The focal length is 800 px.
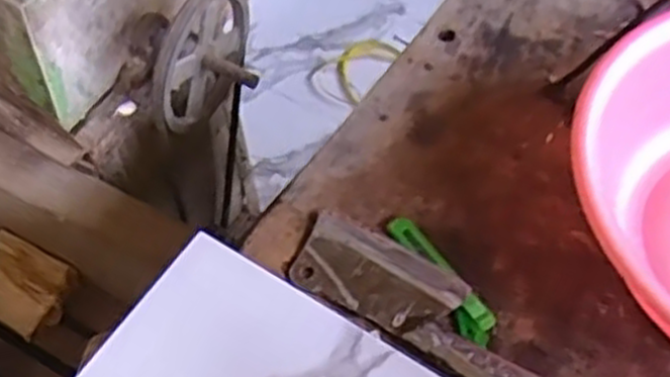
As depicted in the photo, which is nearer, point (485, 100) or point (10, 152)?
point (485, 100)

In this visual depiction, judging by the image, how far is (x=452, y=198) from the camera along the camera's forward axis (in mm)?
784

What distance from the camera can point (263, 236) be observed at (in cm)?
74.9

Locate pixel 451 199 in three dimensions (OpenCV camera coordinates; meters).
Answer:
(0.110, 0.011, 0.783)

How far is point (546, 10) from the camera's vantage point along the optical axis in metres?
0.954

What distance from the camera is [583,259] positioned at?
0.762 m

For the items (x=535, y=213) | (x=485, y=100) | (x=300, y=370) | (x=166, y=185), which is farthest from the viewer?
(x=166, y=185)

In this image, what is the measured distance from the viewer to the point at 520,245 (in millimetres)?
766

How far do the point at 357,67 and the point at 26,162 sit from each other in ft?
3.601

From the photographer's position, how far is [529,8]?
3.141 feet

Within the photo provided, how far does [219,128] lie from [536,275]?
0.696 meters

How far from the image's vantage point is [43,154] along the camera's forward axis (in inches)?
39.69

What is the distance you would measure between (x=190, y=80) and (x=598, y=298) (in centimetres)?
59.0

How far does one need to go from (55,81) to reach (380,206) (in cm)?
43.4

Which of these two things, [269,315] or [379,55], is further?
[379,55]

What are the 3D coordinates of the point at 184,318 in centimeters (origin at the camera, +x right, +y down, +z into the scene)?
(-12.9, 11.2, 67.4)

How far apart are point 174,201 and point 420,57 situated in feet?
1.583

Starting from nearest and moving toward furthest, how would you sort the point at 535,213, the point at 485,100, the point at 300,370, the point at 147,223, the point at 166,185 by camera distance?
the point at 300,370 → the point at 535,213 → the point at 485,100 → the point at 147,223 → the point at 166,185

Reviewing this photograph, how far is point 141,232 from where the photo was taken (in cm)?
96.3

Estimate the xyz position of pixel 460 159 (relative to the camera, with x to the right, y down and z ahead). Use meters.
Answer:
(0.123, -0.028, 0.816)

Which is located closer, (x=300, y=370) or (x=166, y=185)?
(x=300, y=370)

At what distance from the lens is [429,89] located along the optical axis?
0.875 metres

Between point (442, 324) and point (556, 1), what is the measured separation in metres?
0.454
